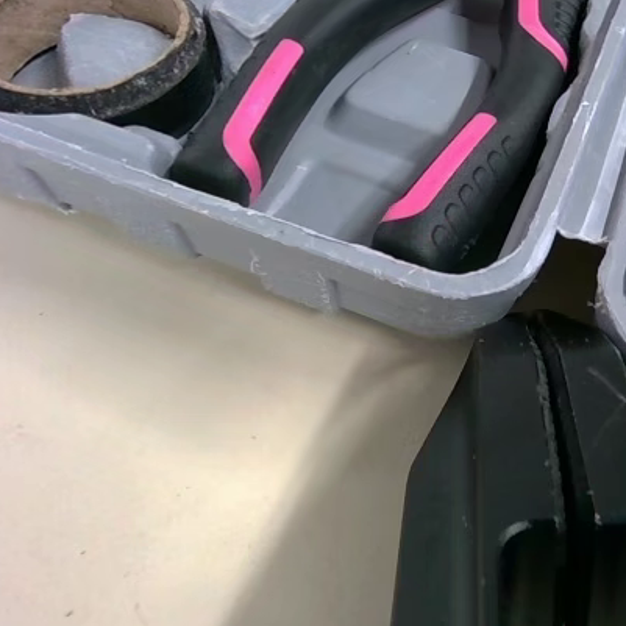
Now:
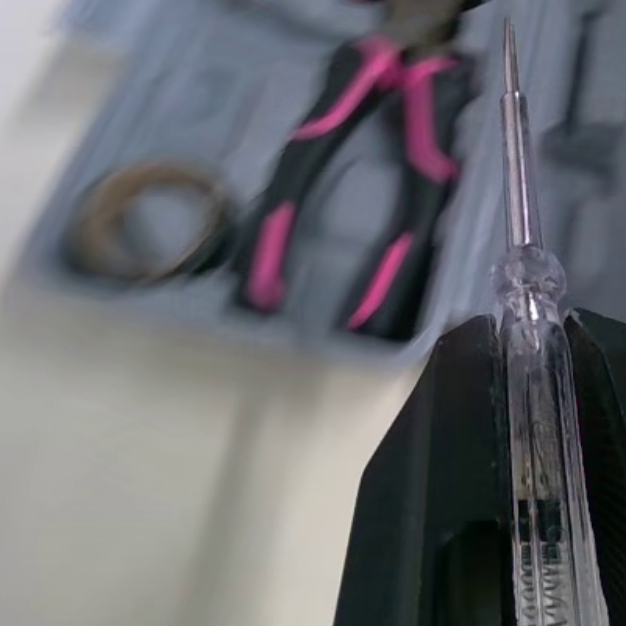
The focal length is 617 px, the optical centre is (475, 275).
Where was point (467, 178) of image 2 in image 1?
[600, 58]
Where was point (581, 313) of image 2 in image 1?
on the gripper
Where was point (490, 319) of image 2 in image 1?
on the gripper
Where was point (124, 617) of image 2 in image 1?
out of view
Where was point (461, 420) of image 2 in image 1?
on the gripper
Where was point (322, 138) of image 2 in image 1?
out of view
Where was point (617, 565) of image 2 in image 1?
on the gripper
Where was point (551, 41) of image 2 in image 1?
out of view
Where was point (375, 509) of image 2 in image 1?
on the gripper
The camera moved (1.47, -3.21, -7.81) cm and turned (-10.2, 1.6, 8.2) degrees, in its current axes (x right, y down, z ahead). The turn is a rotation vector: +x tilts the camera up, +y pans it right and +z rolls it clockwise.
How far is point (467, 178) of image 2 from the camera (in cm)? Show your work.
In image 1: (600, 58)
Lens distortion: small
Without the rotation = (600, 58) rotated by (10.2, -1.6, -8.2) degrees = (549, -90)
Parallax in y = -90 − 178 = -268 px
Pixels from centre = -90 − 275 = -365 px
Depth = (focal length × move down − pixels from centre × move ahead) / parallax = (617 × (-3.21) − (-365) × (-7.81)) / (-268) = (-1980.57 − 2850.65) / (-268) = -4831.22 / (-268) = 18.0 cm
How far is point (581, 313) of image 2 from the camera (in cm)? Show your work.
In image 1: it moves with the camera, so can't triangulate
Estimated depth ≈ 9.4 cm
